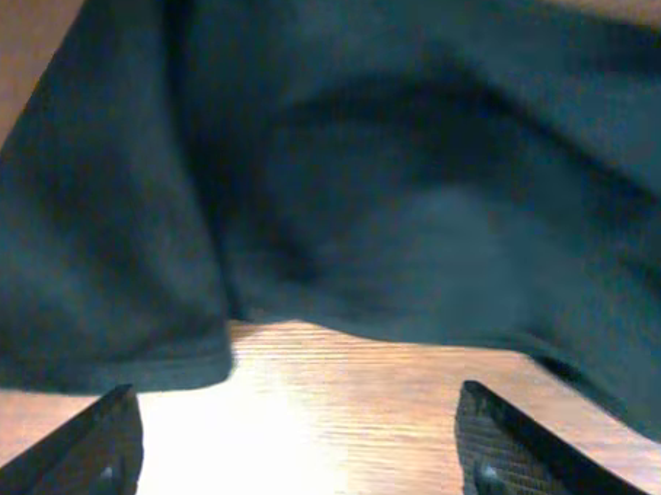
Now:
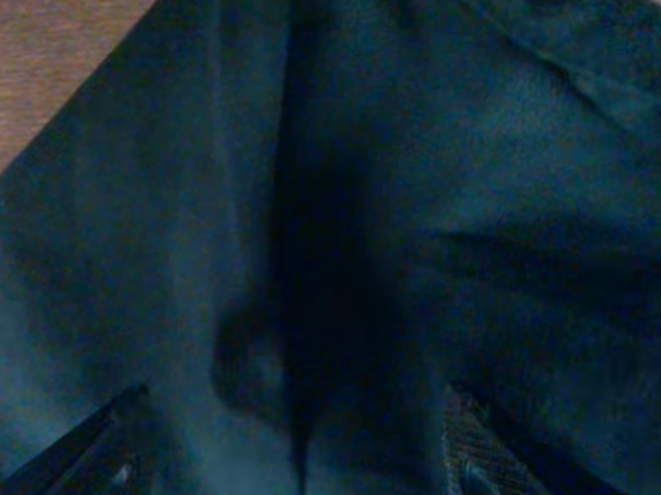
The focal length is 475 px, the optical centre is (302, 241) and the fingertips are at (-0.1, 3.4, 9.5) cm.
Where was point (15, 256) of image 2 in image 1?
[26, 183]
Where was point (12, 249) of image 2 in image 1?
[24, 179]
